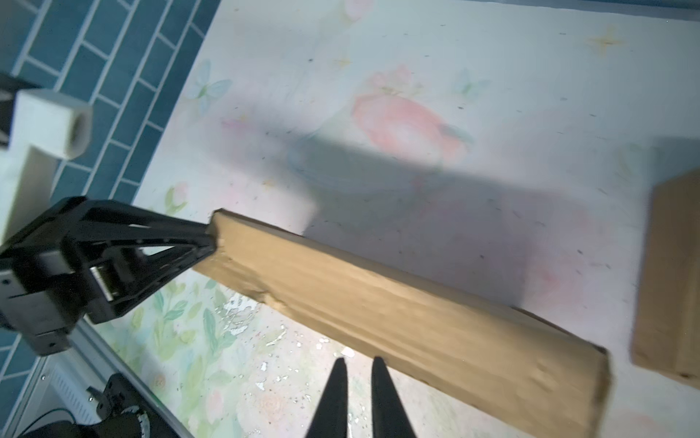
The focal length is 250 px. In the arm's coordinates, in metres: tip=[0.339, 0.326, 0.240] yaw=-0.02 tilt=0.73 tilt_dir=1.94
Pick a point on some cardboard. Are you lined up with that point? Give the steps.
Cardboard: at (499, 359)
Where the gripper would land if lowered straight down: (386, 336)
Error right in the image ≈ 0.062 m
Error up in the image ≈ -0.008 m
Image right, in the arm's axes = (cos(yaw), sin(yaw)) = (cos(-0.02), sin(-0.02)) = (1.000, -0.020)
Image up, in the arm's axes = (-sin(yaw), cos(yaw)) = (0.020, 1.000)
Move = error right · image right + error up · image up = 0.062 · (1.000, -0.020) + (-0.008) · (0.020, 1.000) = (0.062, -0.009) m
Goal = tip + move = (0.339, 0.326) + (0.062, -0.009) = (0.401, 0.317) m
Distance to move = √(0.062² + (-0.009)²) = 0.063 m
Lined up (within 0.02 m)? 0.063 ≥ 0.02, so no
